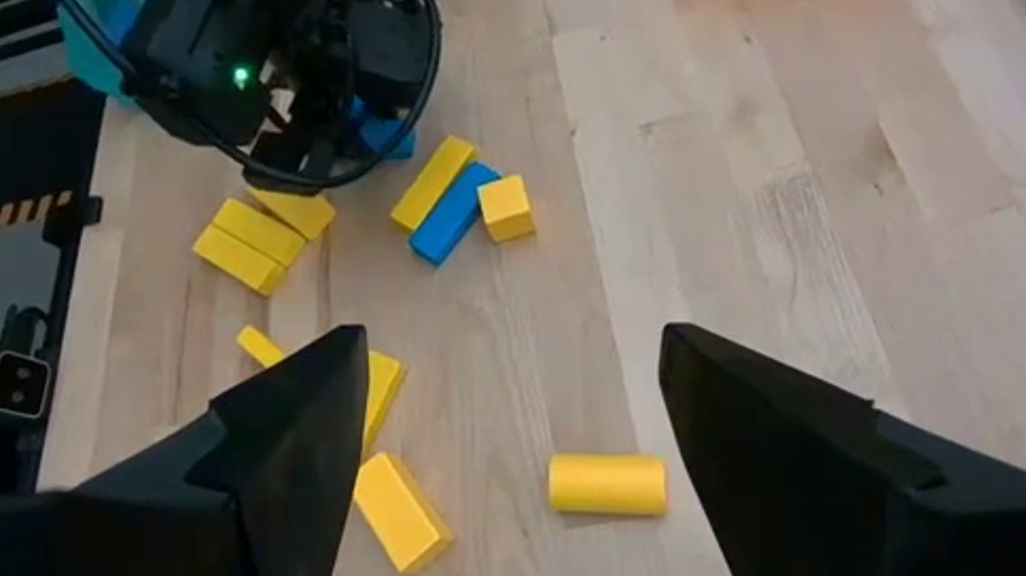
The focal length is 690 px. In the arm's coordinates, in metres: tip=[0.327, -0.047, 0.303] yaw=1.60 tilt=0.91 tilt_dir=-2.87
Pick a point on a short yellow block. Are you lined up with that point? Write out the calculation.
Short yellow block: at (227, 253)
Spot straight below the gripper: (643, 539)
Offset right in the picture ≈ -0.273 m
Offset up in the picture ≈ 0.199 m
Picture right, in the arm's axes = (cos(yaw), sin(yaw)) = (cos(1.60), sin(1.60)) = (-0.029, 1.000)
Picture up, in the arm's axes = (-sin(yaw), cos(yaw)) = (-1.000, -0.029)
Move = offset right × picture right + offset up × picture up = -0.273 × (-0.029, 1.000) + 0.199 × (-1.000, -0.029) = (-0.191, -0.279) m
New position = tip + move = (0.327, -0.047) + (-0.191, -0.279) = (0.136, -0.326) m
Length of the move = √((-0.191)² + (-0.279)²) = 0.338 m
Lined up (within 0.02 m)? 0.338 ≥ 0.02, so no
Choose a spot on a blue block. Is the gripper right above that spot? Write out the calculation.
Blue block: at (448, 221)
Spot straight below the gripper: (643, 539)
Offset right in the picture ≈ -0.103 m
Offset up in the picture ≈ 0.200 m
Picture right, in the arm's axes = (cos(yaw), sin(yaw)) = (cos(1.60), sin(1.60)) = (-0.029, 1.000)
Picture up, in the arm's axes = (-sin(yaw), cos(yaw)) = (-1.000, -0.029)
Move = offset right × picture right + offset up × picture up = -0.103 × (-0.029, 1.000) + 0.200 × (-1.000, -0.029) = (-0.197, -0.109) m
New position = tip + move = (0.327, -0.047) + (-0.197, -0.109) = (0.130, -0.156) m
Length of the move = √((-0.197)² + (-0.109)²) = 0.225 m
Lined up (within 0.02 m)? 0.225 ≥ 0.02, so no
